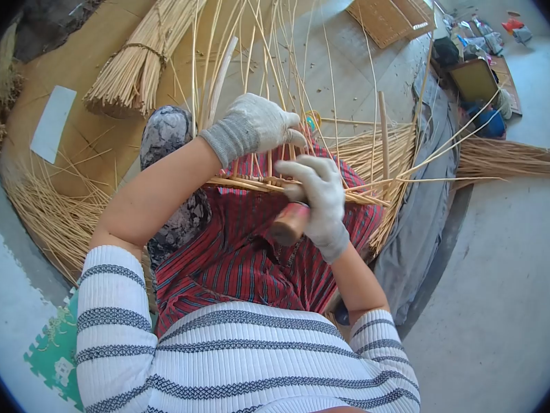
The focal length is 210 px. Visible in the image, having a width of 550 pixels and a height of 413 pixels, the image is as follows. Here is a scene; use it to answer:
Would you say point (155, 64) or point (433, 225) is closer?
point (155, 64)

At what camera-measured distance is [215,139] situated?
0.832 feet

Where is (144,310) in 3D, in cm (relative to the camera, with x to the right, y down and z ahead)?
(-14.7, 11.6, 18.4)

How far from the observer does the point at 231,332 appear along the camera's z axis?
0.687ft

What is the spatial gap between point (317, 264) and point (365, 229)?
0.154 metres

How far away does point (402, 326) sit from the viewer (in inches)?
42.28

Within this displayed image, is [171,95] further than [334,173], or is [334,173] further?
[171,95]

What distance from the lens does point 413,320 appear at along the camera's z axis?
41.06 inches

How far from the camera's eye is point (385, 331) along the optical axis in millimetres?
287

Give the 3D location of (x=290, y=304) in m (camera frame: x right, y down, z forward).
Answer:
(0.030, 0.194, 0.387)

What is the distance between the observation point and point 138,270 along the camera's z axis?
20.9 cm

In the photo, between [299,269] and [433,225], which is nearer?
[299,269]

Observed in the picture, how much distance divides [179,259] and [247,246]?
6.71 inches

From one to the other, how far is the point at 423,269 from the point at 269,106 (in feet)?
4.656

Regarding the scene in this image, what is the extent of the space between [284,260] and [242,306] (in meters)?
0.253

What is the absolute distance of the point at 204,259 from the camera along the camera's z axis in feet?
1.304

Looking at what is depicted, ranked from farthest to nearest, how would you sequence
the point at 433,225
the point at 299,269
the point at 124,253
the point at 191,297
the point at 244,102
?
the point at 433,225, the point at 299,269, the point at 191,297, the point at 244,102, the point at 124,253

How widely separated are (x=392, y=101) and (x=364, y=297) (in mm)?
1145

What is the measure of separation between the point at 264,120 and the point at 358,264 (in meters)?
0.291

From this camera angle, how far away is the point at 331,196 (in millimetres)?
281

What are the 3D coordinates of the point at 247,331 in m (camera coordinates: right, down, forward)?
(-0.033, 0.149, 0.220)

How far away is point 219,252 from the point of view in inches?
16.93

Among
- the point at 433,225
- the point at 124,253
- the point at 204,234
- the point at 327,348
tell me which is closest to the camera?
the point at 124,253
